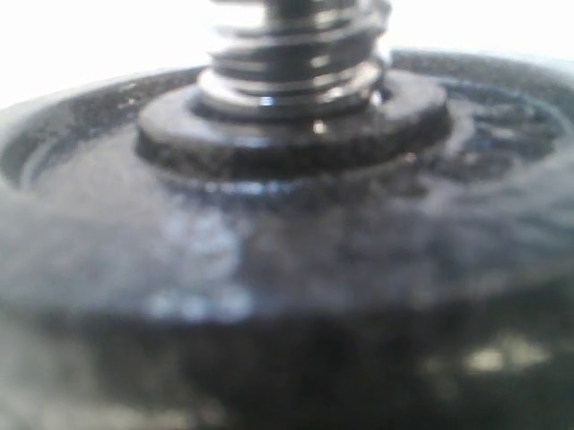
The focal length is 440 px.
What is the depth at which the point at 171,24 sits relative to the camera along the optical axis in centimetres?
34.4

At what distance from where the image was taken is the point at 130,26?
1.145 ft

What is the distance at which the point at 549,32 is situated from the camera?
0.294 metres

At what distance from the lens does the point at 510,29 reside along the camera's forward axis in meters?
0.298

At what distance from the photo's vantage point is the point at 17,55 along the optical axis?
36.1 centimetres

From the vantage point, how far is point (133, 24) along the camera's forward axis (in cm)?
34.9

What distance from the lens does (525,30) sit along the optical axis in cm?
29.7

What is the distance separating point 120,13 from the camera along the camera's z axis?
352mm

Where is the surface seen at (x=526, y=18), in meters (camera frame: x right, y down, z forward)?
(0.161, -0.118, 0.299)

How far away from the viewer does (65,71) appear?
1.157 feet

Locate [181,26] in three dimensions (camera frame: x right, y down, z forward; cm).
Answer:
(-8.0, -13.0, 34.2)
